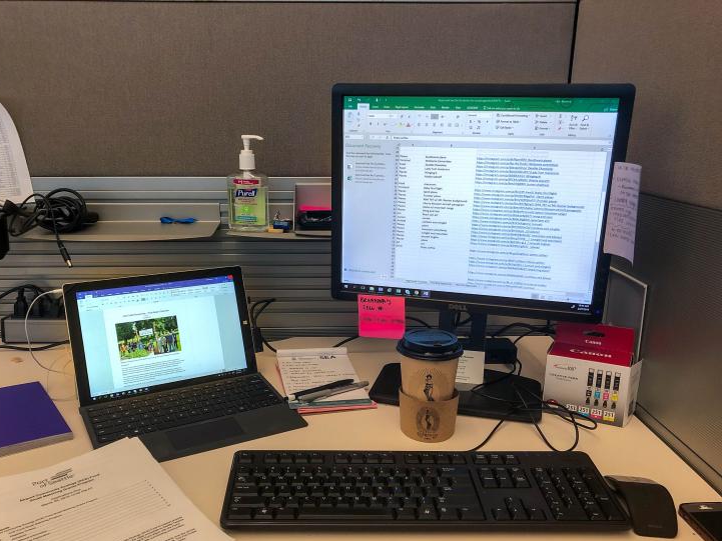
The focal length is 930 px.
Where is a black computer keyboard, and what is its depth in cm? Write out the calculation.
Location: (419, 492)
Edge pixels: (229, 489), (614, 498)
Apparent size = √((614 - 229)² + (498 - 489)²) = 385 px
Actual size ≈ 44.2 cm
Depth = focal length × actual size / apparent size = 930 × 44.2 / 385 = 106.8 cm
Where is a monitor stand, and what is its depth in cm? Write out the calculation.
Location: (471, 400)
Edge pixels: (385, 366), (539, 396)
Apparent size = √((539 - 385)² + (396 - 366)²) = 157 px
Actual size ≈ 22.2 cm
Depth = focal length × actual size / apparent size = 930 × 22.2 / 157 = 131.5 cm
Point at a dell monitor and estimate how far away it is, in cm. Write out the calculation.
Location: (476, 198)
Edge pixels: (334, 189), (605, 207)
Apparent size = √((605 - 334)² + (207 - 189)²) = 272 px
Actual size ≈ 36.7 cm
Depth = focal length × actual size / apparent size = 930 × 36.7 / 272 = 125.5 cm
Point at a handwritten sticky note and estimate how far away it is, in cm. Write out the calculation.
Location: (623, 211)
Edge pixels: (618, 255), (627, 163)
Apparent size = √((627 - 618)² + (255 - 163)²) = 92 px
Actual size ≈ 12.0 cm
Depth = focal length × actual size / apparent size = 930 × 12.0 / 92 = 121.3 cm
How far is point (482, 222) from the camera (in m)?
1.26
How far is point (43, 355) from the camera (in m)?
1.45
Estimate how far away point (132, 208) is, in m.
1.48
